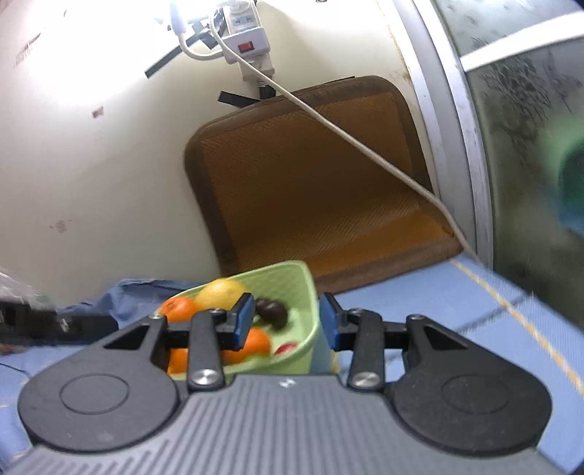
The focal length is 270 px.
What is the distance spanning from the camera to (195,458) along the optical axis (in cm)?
3.3

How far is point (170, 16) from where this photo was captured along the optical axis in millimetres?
285

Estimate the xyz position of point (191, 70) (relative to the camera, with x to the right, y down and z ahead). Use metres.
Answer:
(-0.164, -0.284, 0.383)

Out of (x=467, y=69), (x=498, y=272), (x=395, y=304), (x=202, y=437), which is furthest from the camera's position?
(x=498, y=272)

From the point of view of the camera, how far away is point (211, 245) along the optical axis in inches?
18.20

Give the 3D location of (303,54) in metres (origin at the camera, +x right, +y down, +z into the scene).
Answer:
(0.028, -0.302, 0.379)

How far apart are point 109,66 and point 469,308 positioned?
672mm

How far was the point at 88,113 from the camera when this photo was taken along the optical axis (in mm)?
393

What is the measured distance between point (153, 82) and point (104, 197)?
237 mm

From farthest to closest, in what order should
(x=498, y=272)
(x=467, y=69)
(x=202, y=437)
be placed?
(x=498, y=272)
(x=467, y=69)
(x=202, y=437)

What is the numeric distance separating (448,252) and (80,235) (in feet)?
2.18

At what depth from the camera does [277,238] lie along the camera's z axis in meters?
0.43

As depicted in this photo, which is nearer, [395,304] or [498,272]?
[395,304]

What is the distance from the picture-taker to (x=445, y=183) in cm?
40.9

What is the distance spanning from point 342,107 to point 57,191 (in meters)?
0.60

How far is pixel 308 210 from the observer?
1.384 feet

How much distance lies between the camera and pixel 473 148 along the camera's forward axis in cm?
34.5

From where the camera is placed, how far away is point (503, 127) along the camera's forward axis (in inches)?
10.51

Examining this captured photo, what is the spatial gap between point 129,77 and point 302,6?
13.39 inches

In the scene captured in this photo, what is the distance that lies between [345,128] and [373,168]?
77 millimetres

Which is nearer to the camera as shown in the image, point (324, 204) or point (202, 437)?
point (202, 437)

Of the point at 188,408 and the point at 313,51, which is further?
the point at 313,51

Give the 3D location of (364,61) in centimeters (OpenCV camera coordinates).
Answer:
(13.2, -29.8, 37.9)
